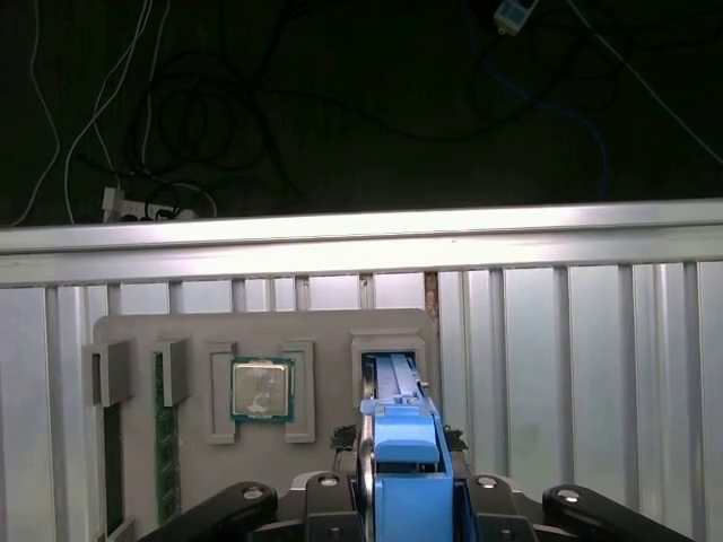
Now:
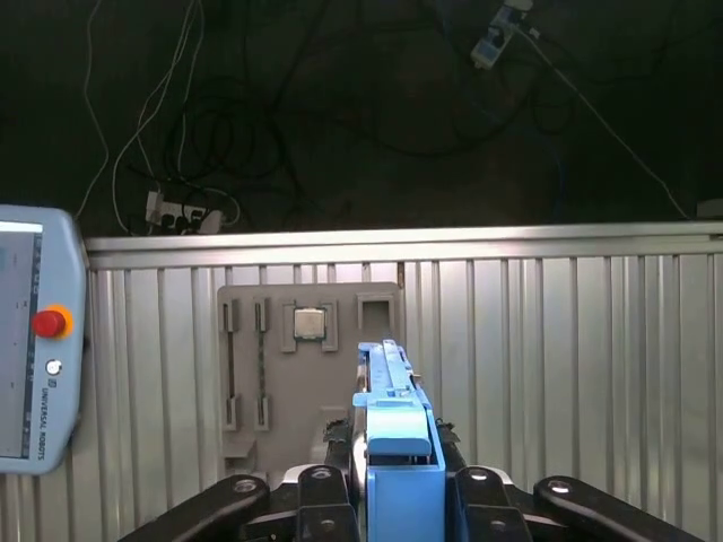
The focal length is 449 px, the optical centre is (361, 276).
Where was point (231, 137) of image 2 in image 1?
[205, 121]
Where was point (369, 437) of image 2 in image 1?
moved
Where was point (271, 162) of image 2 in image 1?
[253, 150]
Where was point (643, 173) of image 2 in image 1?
[705, 157]
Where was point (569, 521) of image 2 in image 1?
on the gripper
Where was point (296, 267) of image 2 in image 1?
[237, 282]
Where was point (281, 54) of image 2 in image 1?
[265, 22]
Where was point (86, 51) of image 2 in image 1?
[31, 22]
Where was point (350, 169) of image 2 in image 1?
[349, 158]
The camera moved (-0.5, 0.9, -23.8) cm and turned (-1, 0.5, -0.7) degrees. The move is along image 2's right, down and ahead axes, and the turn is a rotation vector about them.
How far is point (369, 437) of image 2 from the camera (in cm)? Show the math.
Same point in image 1: it moved, so can't triangulate
Depth ≈ 12.1 cm
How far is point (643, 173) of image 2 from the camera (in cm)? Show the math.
Same point in image 1: (705, 157)
Lens distortion: small
Without the rotation = (705, 157) rotated by (1, -0.5, 0.7) degrees = (702, 154)
Shift in x = 702 − 643 = 59 px
Pixels from centre = 702 − 361 = 341 px
Depth = (focal length × move right − pixels from centre × move ahead) / shift = (449 × (-0.5) − 341 × (-23.8)) / 59 = (-224.5 − (-8115.8)) / 59 = 7891.3 / 59 = 133.8 cm
